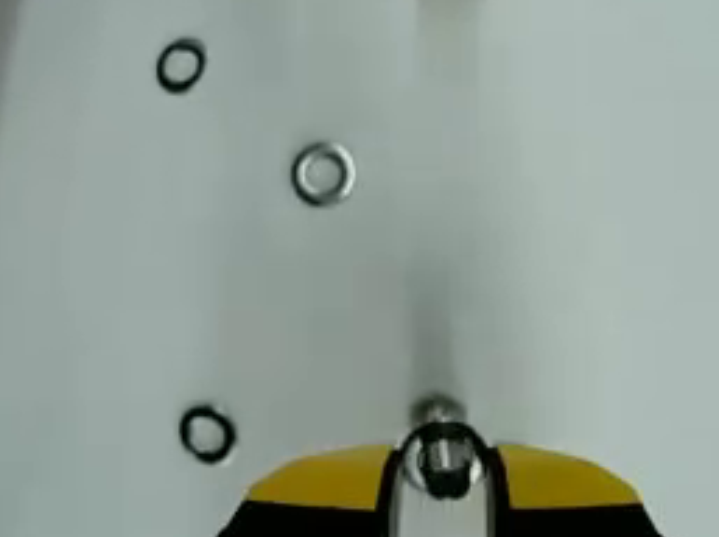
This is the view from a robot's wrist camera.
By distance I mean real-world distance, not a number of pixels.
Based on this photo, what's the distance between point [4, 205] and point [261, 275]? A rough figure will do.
Looks like 104 millimetres.
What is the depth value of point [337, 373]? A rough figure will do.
Depth: 177 millimetres.
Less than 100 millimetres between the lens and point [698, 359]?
no
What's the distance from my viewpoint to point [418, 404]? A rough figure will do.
174 millimetres or so.
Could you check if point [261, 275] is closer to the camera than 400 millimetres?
yes
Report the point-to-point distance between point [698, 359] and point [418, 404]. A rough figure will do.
I'd say 90 millimetres.
